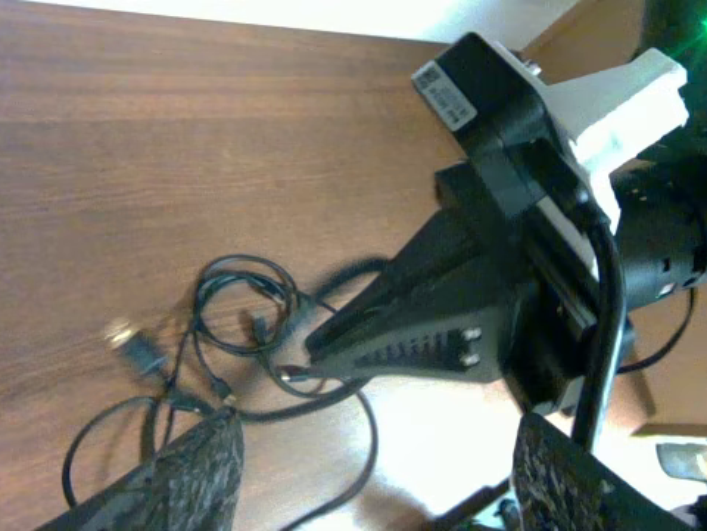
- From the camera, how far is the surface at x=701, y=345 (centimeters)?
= 81.8
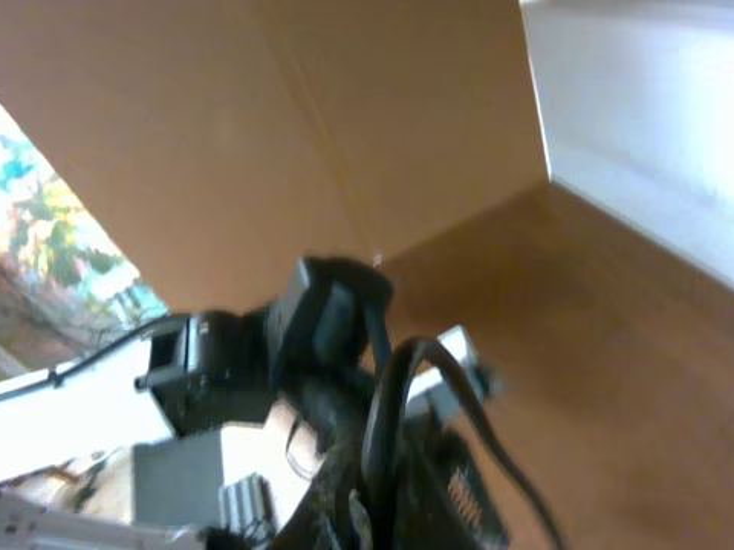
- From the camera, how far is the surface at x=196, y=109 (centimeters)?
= 78.3
